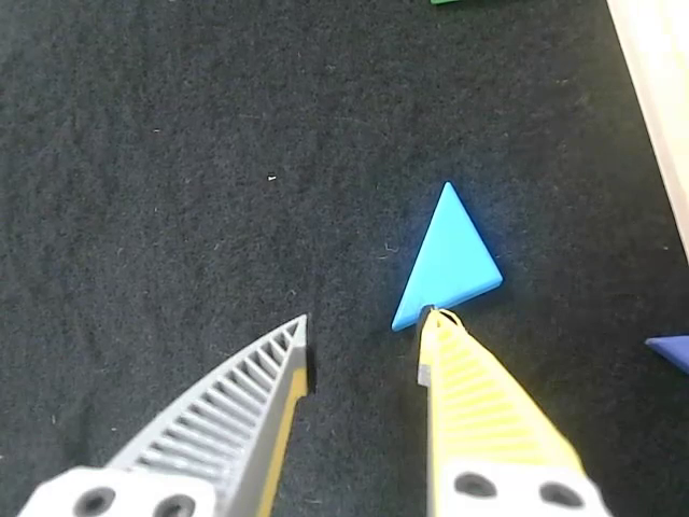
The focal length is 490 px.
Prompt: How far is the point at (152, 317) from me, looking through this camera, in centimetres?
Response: 16.7 centimetres.

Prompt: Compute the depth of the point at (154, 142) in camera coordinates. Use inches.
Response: 7.3 inches.

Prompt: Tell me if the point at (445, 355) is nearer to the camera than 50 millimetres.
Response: No.

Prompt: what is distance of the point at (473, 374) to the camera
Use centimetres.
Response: 10.5 centimetres.

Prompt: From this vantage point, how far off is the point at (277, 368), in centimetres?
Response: 10.8 centimetres.

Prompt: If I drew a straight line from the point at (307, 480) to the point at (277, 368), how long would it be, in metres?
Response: 0.054 metres.

